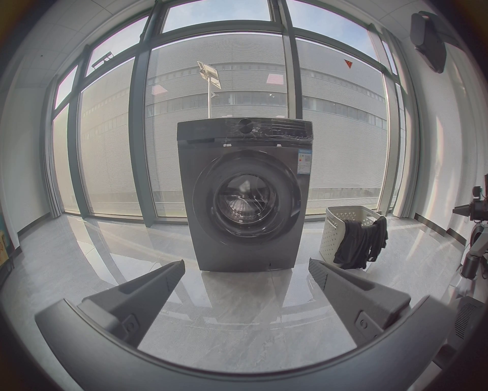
Which way, left or right, should the machine near (244, 170) be dragged across the image to reach the basket near (334, 228)? Return JSON. Answer: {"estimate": "right"}
Is the machine near (244, 170) too wide for the jaws at an opening of 52 in? Return JSON. Answer: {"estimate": false}
Where is the machine near (244, 170) vertically in the frame compared to the cloth near (361, 245), up or down? Return JSON. Answer: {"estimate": "up"}
Horizontal centring check: should the cloth near (361, 245) move left or right, with the camera held still? Return JSON. Answer: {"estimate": "left"}
